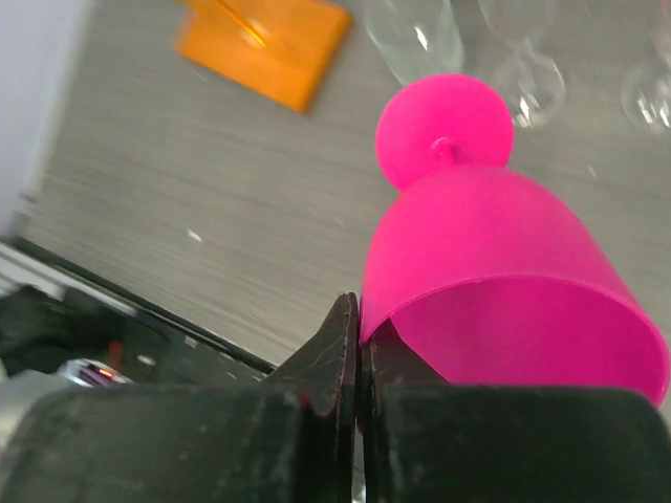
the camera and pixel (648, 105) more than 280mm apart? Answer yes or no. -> Yes
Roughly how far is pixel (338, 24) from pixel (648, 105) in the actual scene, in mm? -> 317mm
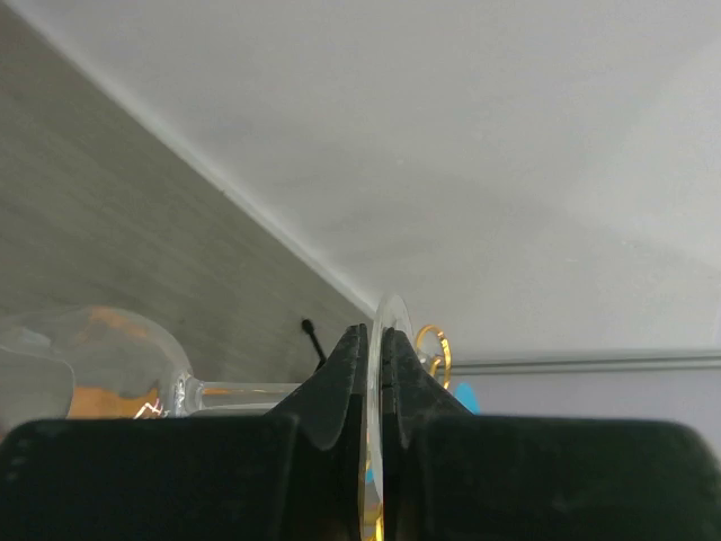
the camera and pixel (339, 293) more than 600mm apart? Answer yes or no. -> Yes
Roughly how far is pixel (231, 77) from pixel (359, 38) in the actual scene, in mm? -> 148mm
